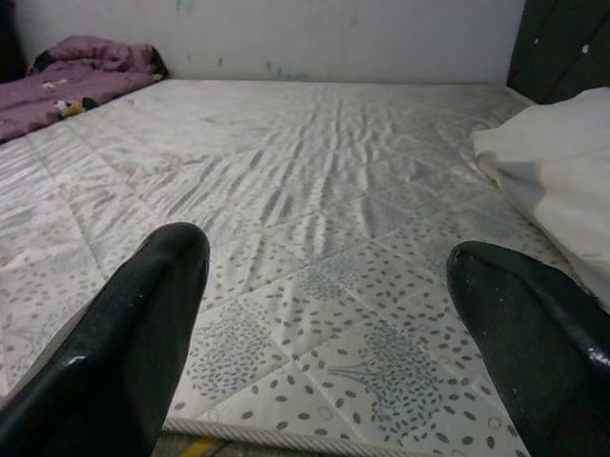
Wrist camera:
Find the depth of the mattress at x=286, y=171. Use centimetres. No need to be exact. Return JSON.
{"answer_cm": 68}

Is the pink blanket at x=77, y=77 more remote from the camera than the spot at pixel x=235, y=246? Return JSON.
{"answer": true}

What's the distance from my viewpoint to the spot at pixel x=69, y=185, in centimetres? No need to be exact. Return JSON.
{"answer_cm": 64}

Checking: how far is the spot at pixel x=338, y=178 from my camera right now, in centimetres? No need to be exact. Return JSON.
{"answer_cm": 65}

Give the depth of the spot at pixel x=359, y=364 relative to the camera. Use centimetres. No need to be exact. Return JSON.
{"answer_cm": 32}

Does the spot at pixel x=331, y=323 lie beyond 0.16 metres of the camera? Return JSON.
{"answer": true}

